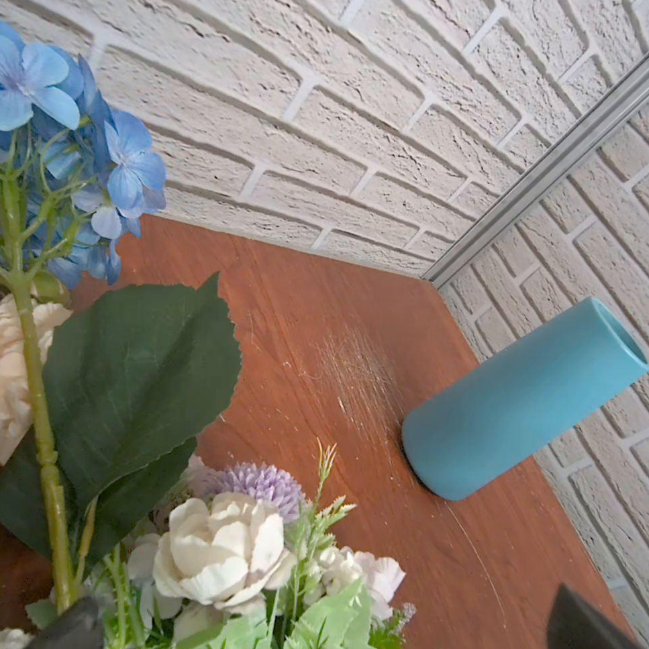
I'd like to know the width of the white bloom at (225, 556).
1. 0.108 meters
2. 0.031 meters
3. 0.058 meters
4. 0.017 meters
3
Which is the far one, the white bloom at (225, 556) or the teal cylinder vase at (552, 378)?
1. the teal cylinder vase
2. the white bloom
1
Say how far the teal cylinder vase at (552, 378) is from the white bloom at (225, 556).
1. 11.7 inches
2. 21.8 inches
1
